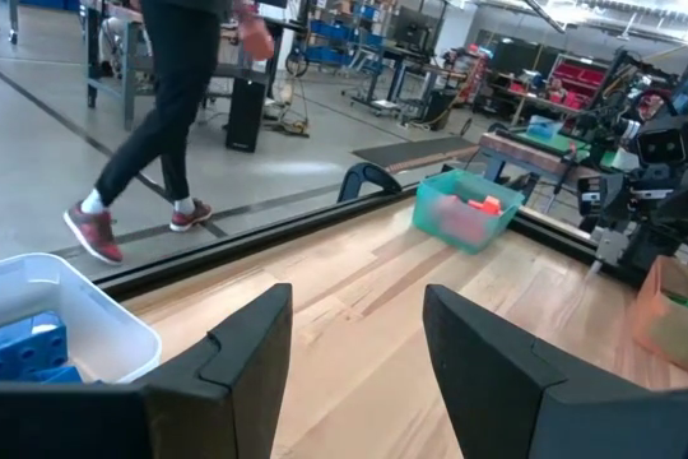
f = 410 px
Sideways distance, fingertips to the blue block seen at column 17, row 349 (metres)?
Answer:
0.19 left
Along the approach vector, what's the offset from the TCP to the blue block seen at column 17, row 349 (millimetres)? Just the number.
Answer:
101
